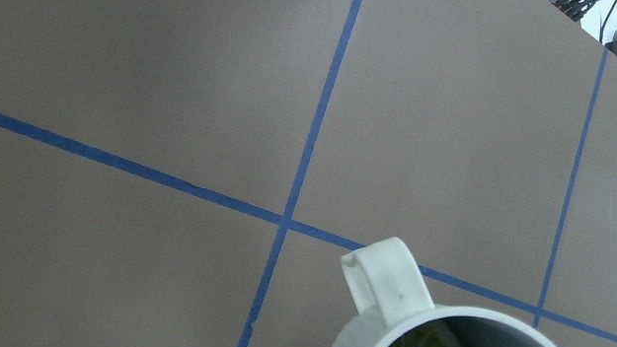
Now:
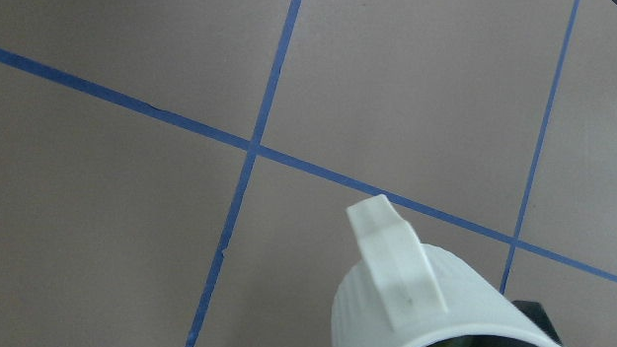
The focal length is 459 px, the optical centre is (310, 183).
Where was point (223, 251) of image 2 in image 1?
[252, 324]
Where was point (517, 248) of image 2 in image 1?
[542, 318]
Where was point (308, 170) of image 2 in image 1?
[336, 242]
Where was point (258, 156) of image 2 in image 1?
[289, 230]
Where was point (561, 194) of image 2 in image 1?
[586, 263]
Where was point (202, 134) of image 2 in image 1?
[237, 210]
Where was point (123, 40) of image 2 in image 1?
[168, 123]
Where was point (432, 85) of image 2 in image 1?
[458, 157]
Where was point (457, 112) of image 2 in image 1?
[482, 184]
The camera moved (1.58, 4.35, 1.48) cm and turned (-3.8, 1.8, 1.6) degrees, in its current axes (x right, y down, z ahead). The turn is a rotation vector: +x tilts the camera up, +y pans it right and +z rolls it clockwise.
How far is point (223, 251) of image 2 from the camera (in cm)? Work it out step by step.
Match in image 1: (252, 324)
Lens distortion: small
Corrected for the turn = (252, 324) rotated by (3.8, -1.8, -1.6) degrees = (242, 294)
Disparity in y = 294 - 251 = 43 px
Pixels from centre = 294 - 183 = 111 px
Depth = (focal length * move down - pixels from centre * move ahead) / disparity = (459 * 4.35 - 111 * 1.48) / 43 = (1996.65 - 164.28) / 43 = 1832.37 / 43 = 42.6 cm
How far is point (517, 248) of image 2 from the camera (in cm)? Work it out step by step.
Match in image 1: (542, 318)
Lens distortion: small
Corrected for the turn = (542, 318) rotated by (3.8, -1.8, -1.6) degrees = (524, 278)
Disparity in y = 278 - 248 = 30 px
Pixels from centre = 278 - 183 = 95 px
Depth = (focal length * move down - pixels from centre * move ahead) / disparity = (459 * 4.35 - 95 * 1.48) / 30 = (1996.65 - 140.6) / 30 = 1856.05 / 30 = 61.9 cm
